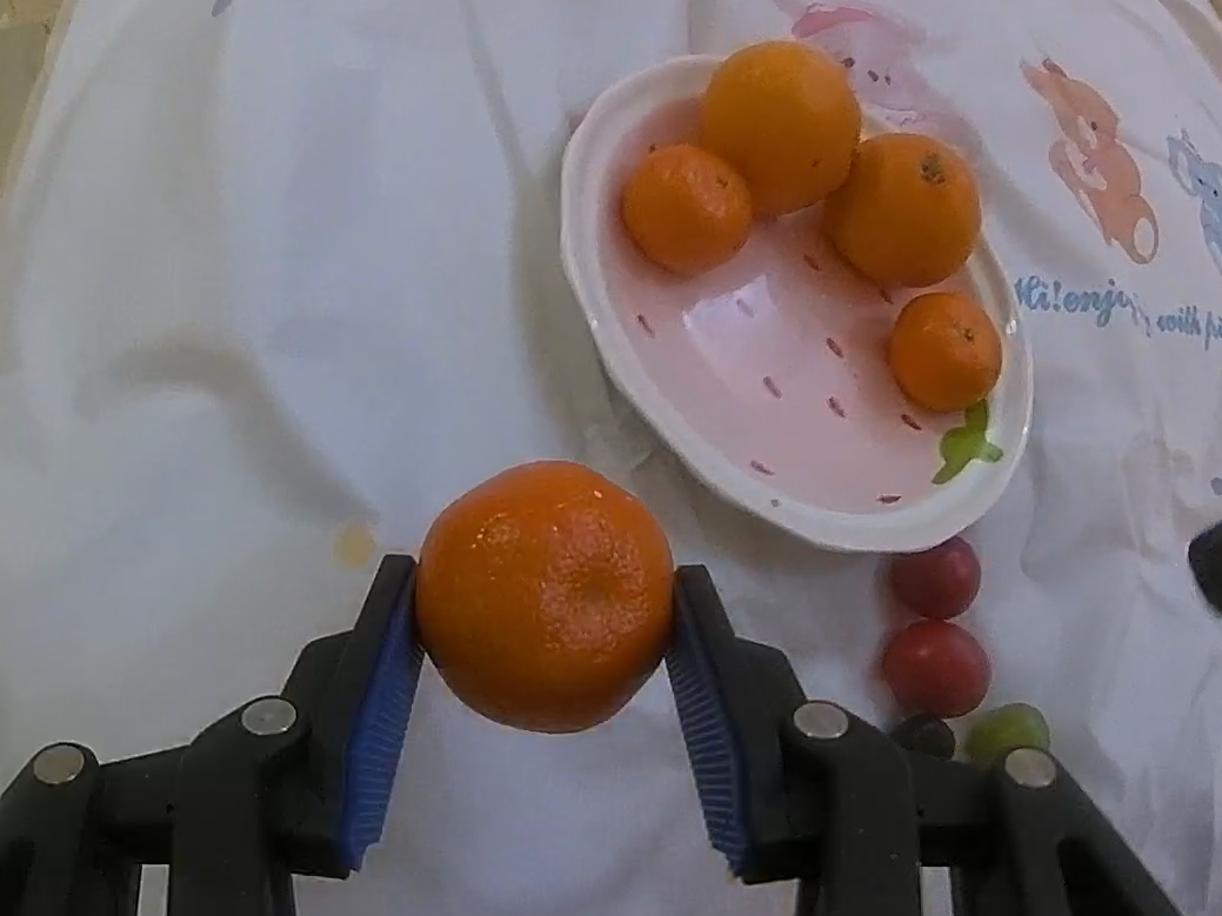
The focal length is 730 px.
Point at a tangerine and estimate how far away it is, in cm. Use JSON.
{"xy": [547, 569], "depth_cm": 10.0}
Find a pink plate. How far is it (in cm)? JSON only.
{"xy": [756, 368], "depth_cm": 24.0}
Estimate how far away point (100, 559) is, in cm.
15.7
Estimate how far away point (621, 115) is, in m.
0.24
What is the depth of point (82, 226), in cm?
18.8
